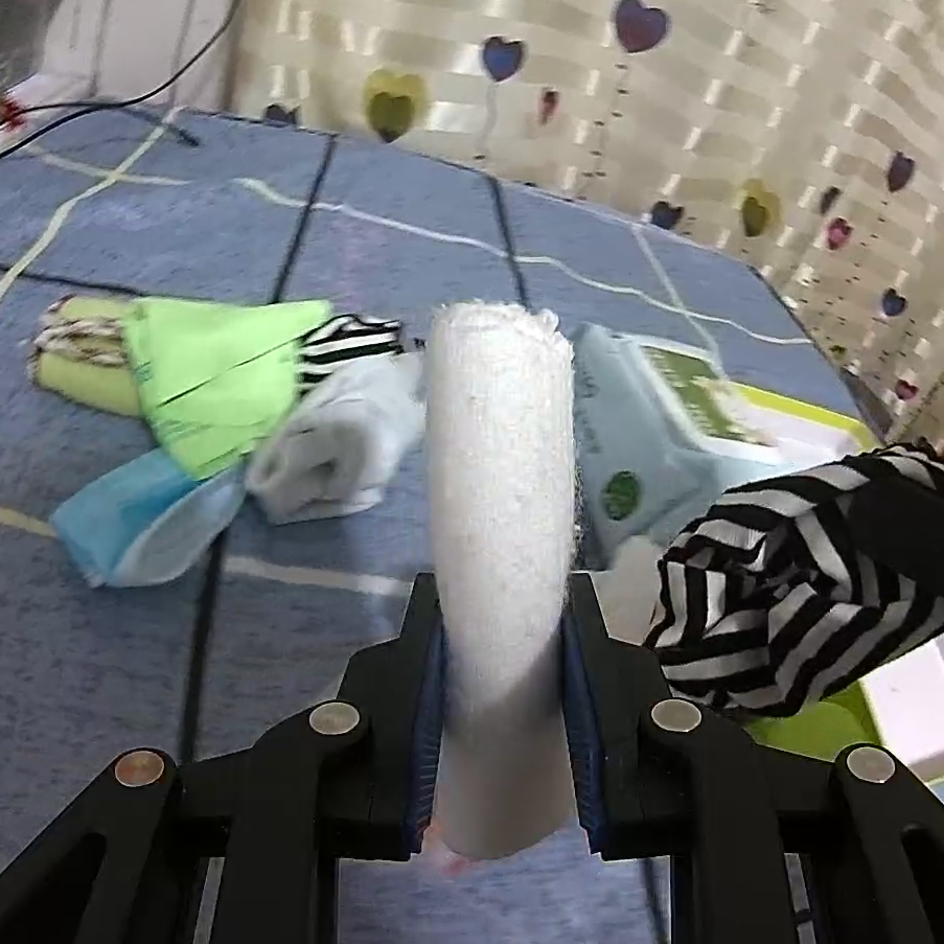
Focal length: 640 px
To land on the green cloth at (x=212, y=368), should the black-and-white striped cloth at (x=775, y=614) move up or down on screen?
up

Would a finger opening of 1 cm be wide enough for the white towel roll at (x=502, y=430)?
no

For the black-and-white striped cloth at (x=775, y=614), the stationary target, which direction must the white towel roll at (x=502, y=430) be moved horizontally in the image?
right

Answer farther or closer: relative to the camera, which way must the white towel roll at (x=502, y=430) move to reach the green cloth at (x=212, y=368)?
farther

In the image, to move the black-and-white striped cloth at (x=775, y=614) to the white towel roll at (x=502, y=430), is the direction down or up?
up

To be centred horizontally in the shot, must the green cloth at (x=212, y=368) move to the right or to the left?
right

The black-and-white striped cloth at (x=775, y=614) is staying where it is; to get the green cloth at (x=212, y=368) there, must it go farther from the camera or closer to it?
closer

